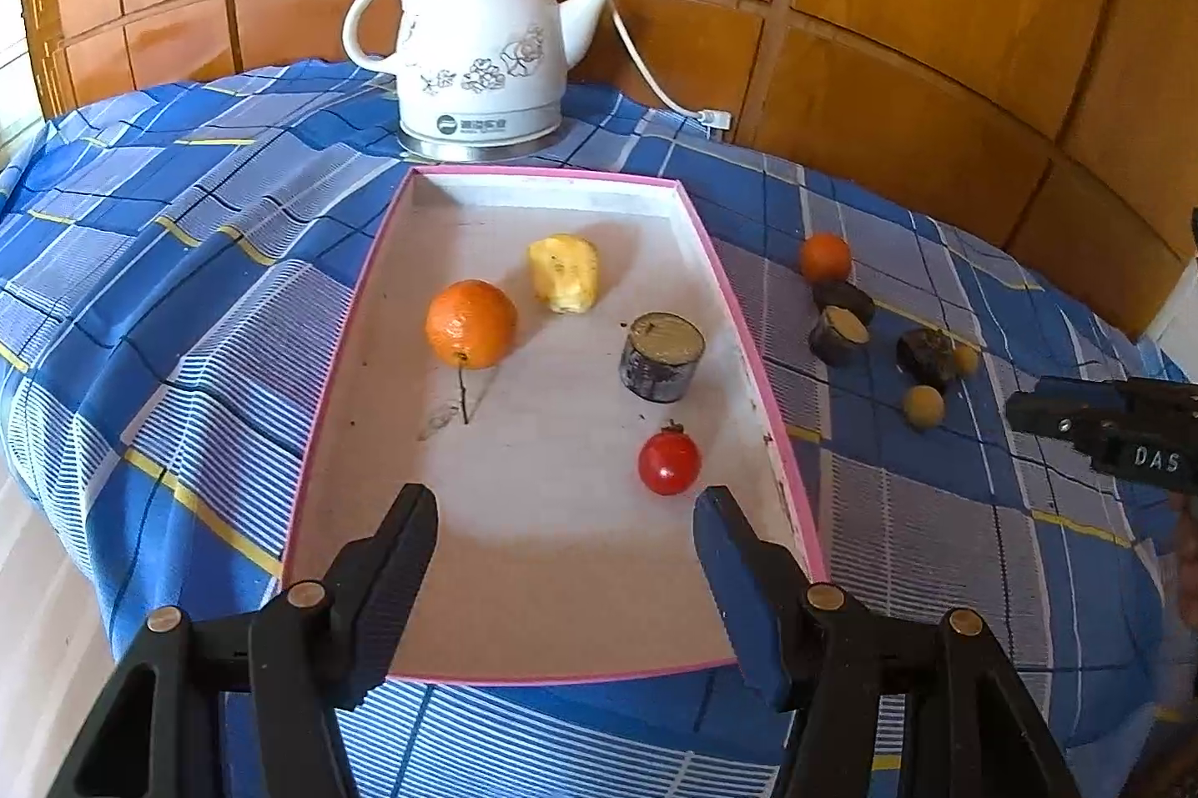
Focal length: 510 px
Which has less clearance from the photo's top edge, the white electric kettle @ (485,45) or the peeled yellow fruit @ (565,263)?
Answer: The white electric kettle.
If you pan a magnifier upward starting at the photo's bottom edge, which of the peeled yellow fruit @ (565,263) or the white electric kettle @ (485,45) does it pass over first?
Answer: The peeled yellow fruit.
